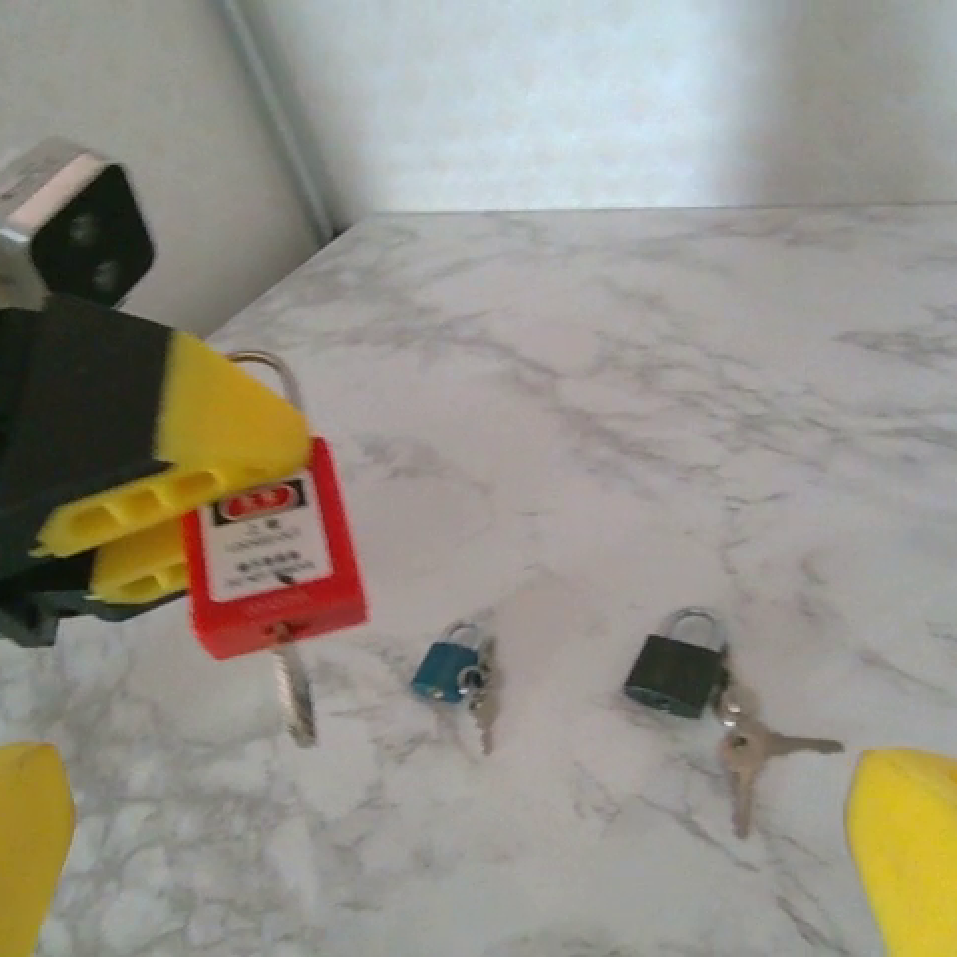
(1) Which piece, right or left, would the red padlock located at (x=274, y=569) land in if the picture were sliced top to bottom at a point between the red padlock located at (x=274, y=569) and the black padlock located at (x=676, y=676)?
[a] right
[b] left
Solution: [b]
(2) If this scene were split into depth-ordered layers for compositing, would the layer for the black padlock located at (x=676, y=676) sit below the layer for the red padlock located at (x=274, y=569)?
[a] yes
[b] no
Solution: [a]
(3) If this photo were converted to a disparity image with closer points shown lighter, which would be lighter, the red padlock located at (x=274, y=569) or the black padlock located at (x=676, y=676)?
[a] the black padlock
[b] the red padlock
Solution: [b]
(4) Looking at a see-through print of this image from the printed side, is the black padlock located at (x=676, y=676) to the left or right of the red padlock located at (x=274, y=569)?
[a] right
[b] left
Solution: [a]
